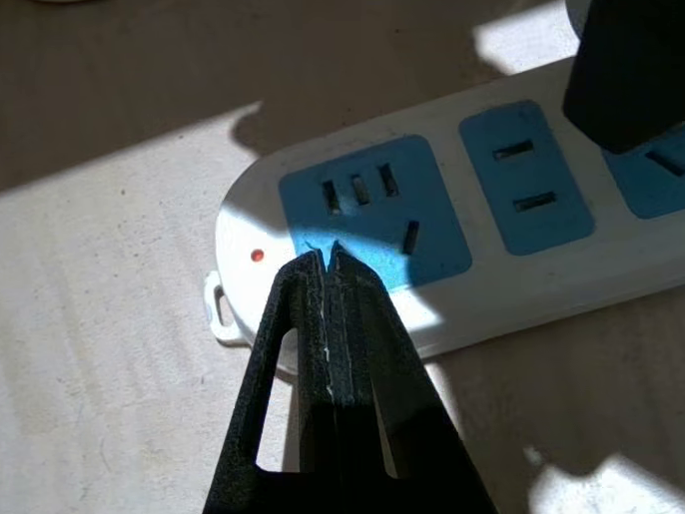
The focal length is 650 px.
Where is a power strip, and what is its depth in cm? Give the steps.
Position in the image: (526, 220)
Edges: (508, 77), (574, 314)
Apparent size = √((574 − 508)² + (314 − 77)²) = 246 px
Actual size ≈ 5.4 cm
Distance = focal length × actual size / apparent size = 650 × 5.4 / 246 = 14.3 cm
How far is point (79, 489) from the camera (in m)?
0.165
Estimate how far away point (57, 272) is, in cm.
18.9
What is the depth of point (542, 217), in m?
0.132
